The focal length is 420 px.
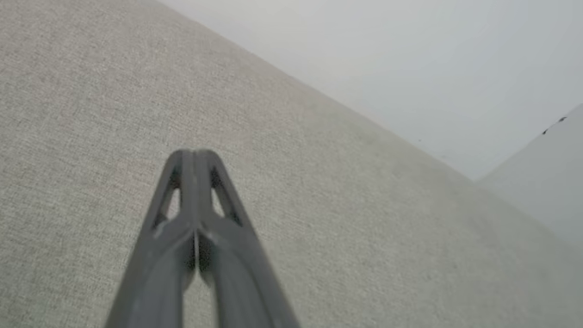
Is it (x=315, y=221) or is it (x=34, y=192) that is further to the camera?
(x=315, y=221)

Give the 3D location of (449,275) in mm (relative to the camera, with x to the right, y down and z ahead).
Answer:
(119, 84, 383)

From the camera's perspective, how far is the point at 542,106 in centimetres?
84.4

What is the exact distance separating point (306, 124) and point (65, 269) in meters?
0.271

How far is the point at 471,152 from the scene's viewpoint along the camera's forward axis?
2.947 ft

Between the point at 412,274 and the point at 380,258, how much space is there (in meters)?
0.030

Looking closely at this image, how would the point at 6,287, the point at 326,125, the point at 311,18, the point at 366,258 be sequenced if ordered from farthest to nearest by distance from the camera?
the point at 311,18 > the point at 326,125 > the point at 366,258 > the point at 6,287

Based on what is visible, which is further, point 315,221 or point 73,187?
point 315,221

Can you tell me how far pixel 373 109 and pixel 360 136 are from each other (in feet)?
1.089

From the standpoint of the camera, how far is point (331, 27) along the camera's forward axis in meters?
0.678

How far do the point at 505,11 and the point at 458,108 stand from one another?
18.0 cm

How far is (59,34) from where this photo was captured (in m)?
0.278

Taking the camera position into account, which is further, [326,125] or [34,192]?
[326,125]

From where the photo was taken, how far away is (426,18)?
0.693m

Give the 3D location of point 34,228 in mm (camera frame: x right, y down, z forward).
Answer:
(-117, 31, 183)

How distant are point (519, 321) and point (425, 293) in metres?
0.115

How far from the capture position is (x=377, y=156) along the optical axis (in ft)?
1.531

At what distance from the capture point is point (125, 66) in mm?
298

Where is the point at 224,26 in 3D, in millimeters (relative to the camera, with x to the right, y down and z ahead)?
(-102, -216, 646)

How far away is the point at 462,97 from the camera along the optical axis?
80.7 centimetres

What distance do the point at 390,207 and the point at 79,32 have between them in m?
0.295

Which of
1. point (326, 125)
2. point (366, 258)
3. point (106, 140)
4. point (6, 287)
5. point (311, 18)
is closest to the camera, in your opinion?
point (6, 287)

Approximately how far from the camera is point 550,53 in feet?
2.527
